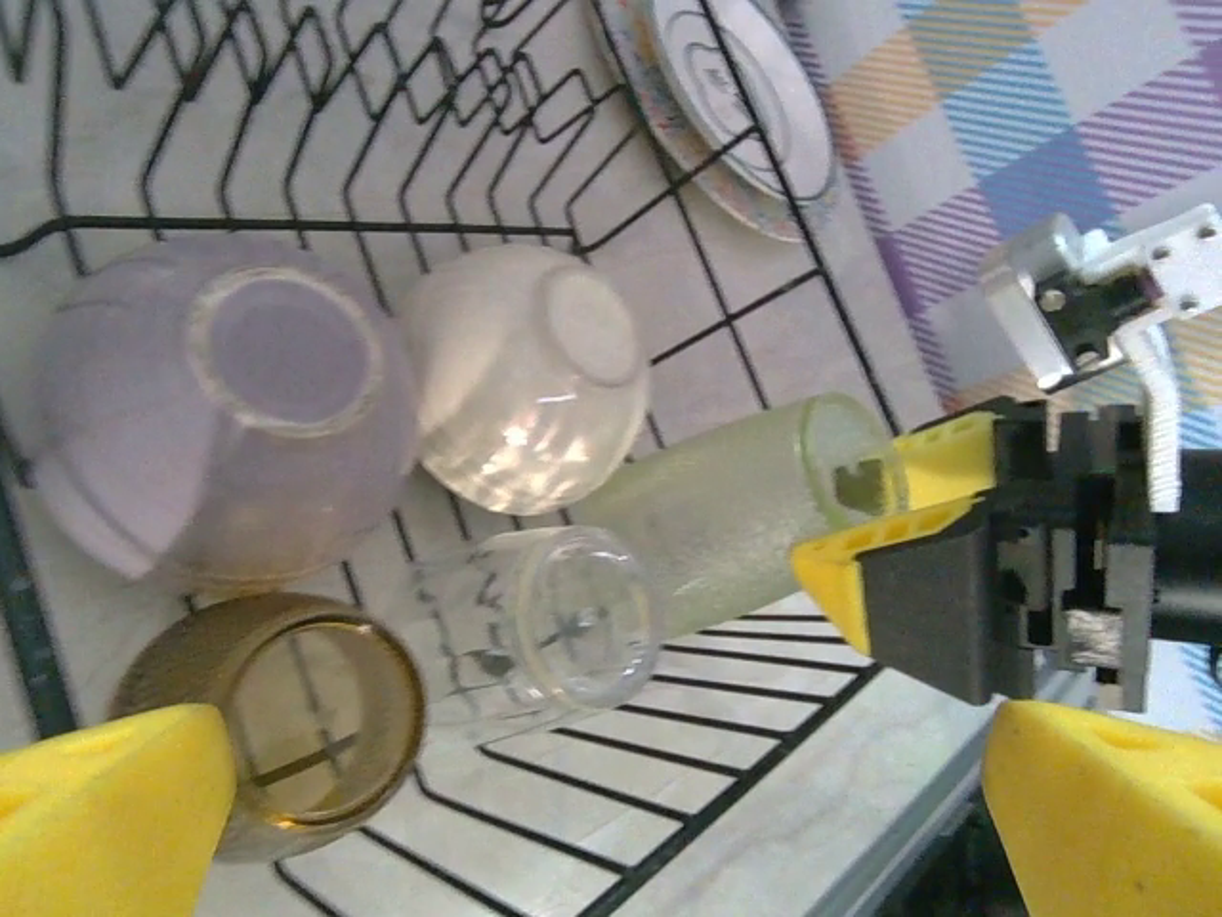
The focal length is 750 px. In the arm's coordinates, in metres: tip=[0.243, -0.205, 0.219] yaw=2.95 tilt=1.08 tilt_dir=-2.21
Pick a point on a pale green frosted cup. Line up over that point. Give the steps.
Pale green frosted cup: pixel (726, 516)
Spot straight below the gripper: (304, 787)
Gap right in the image ≈ 0.132 m
Gap up in the image ≈ 0.094 m
Image right, in the arm's axes = (cos(yaw), sin(yaw)) = (cos(2.95), sin(2.95)) = (-0.982, 0.190)
Image up, in the arm's axes = (-sin(yaw), cos(yaw)) = (-0.190, -0.982)
Move = gap right × image right + gap up × image up = 0.132 × (-0.982, 0.190) + 0.094 × (-0.190, -0.982) = (-0.147, -0.067) m
Goal = tip + move = (0.243, -0.205) + (-0.147, -0.067) = (0.096, -0.272) m
Length of the move = √((-0.147)² + (-0.067)²) = 0.162 m
Lined up before moving (within 0.02 m)? 0.162 ≥ 0.02, so no
